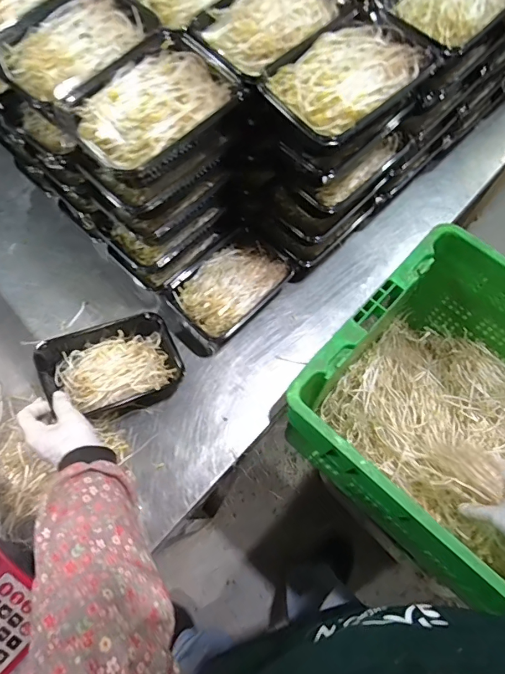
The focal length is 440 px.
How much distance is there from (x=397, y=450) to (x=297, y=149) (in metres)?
0.489

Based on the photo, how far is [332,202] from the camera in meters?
0.599

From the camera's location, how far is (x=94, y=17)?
20.27 inches

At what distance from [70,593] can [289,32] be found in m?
0.612

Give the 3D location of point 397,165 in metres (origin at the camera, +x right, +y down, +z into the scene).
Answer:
(0.224, -0.265, 0.684)

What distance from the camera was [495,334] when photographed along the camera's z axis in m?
0.785

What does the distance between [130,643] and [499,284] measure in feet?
2.265

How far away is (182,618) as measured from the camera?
49.11 inches

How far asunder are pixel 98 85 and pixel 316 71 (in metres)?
0.239

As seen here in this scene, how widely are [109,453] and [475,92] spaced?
783mm

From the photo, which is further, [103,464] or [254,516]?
[254,516]

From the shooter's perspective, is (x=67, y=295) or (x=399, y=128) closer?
(x=399, y=128)

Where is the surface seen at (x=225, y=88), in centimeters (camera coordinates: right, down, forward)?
(-3.1, -27.8, 49.7)

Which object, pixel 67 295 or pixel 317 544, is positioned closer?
pixel 67 295

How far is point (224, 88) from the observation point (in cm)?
49.7

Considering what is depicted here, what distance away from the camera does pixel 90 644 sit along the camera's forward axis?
0.309m

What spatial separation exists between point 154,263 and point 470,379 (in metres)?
0.580

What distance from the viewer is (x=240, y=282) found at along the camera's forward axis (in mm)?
674

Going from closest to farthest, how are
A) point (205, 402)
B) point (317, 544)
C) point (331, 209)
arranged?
point (331, 209)
point (205, 402)
point (317, 544)

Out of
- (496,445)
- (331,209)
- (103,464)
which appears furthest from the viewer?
(496,445)

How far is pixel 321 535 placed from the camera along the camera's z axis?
130.5cm

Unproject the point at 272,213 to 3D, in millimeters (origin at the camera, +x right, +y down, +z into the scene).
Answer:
(31, -193, 693)

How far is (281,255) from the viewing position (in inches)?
27.65
